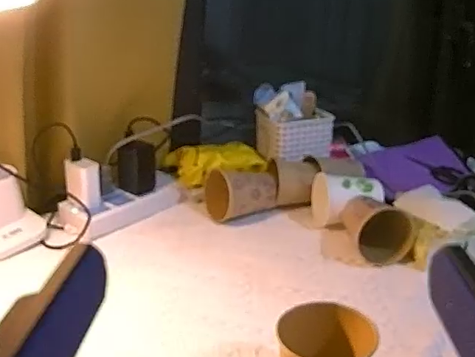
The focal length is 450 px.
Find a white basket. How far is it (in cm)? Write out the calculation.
Location: (290, 137)
Endpoints: (257, 134), (332, 134)
Span in pixels = 332 - 257 = 75 px
Physical span ≈ 11.7 cm
Distance from the camera = focal length * physical span / span in pixels = 450 * 11.7 / 75 = 70.2 cm
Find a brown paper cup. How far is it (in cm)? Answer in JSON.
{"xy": [327, 341], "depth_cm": 31.1}
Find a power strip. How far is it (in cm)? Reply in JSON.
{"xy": [122, 208], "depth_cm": 55.4}
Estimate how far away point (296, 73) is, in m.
0.906
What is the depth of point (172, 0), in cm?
58.9
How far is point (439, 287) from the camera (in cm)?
10.8
